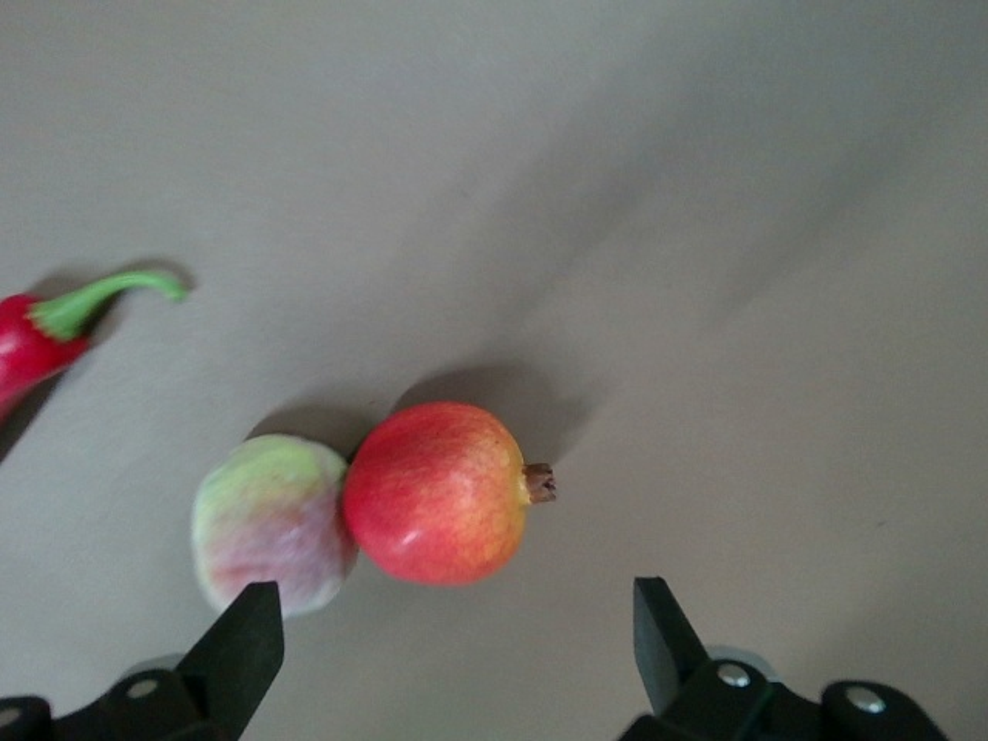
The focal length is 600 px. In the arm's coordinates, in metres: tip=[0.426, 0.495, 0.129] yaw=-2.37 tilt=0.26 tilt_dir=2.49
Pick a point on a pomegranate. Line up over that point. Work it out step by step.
Pomegranate: pixel (437, 490)
Spot straight below the gripper: (460, 480)
Offset right in the image ~ -0.008 m
Offset up in the image ~ -0.002 m
Image right, in the arm's axes = (cos(yaw), sin(yaw)) = (cos(-2.37), sin(-2.37)) = (-0.717, -0.697)
Image up, in the arm's axes = (-sin(yaw), cos(yaw)) = (0.697, -0.717)
Move = offset right * image right + offset up * image up = -0.008 * (-0.717, -0.697) + (-0.002) * (0.697, -0.717) = (0.004, 0.007) m
Target = tip + move = (0.426, 0.495) + (0.004, 0.007) = (0.430, 0.502) m
Distance to move = sqrt(0.004**2 + 0.007**2) = 0.008 m
Already lined up (within 0.02 m)? 0.008 < 0.02, so yes
